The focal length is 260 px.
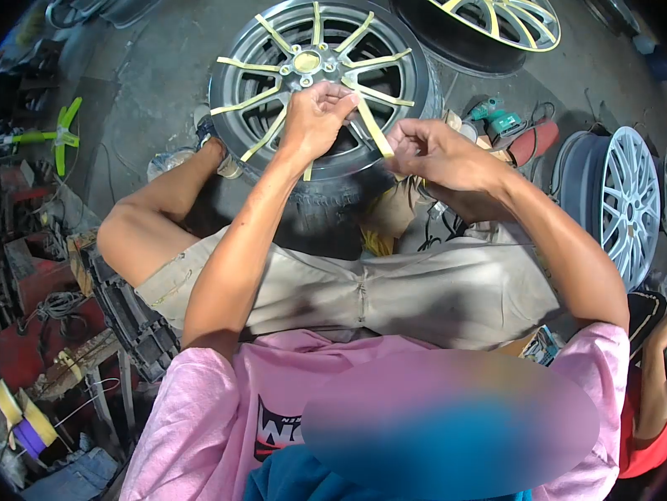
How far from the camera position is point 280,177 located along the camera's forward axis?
0.877 feet

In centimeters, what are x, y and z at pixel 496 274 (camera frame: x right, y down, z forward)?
(20.6, 2.8, 27.5)

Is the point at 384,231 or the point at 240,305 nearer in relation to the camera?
the point at 240,305

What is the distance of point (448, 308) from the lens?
0.297m

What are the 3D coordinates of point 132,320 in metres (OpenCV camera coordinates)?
(-0.583, 0.197, 0.554)

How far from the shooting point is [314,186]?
0.543 meters

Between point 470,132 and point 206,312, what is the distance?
68.2 centimetres

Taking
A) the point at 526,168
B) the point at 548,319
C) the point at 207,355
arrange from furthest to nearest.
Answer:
the point at 526,168, the point at 548,319, the point at 207,355

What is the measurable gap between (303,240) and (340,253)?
110 mm

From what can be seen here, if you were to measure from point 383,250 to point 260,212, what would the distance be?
468 mm

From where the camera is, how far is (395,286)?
1.048 feet

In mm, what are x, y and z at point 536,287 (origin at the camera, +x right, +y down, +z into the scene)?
(259, 44, 247)

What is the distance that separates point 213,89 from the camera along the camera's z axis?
16.48 inches

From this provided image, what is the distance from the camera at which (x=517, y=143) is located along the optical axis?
0.563 meters

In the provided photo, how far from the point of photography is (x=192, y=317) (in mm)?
254

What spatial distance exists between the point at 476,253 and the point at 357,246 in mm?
425

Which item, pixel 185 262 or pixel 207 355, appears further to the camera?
pixel 185 262

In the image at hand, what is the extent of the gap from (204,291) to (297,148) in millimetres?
188

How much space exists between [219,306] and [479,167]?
1.015ft

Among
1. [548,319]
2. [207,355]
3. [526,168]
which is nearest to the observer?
[207,355]

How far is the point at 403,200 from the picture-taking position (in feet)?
2.094

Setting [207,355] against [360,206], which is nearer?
[207,355]

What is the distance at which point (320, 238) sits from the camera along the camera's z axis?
2.343 ft
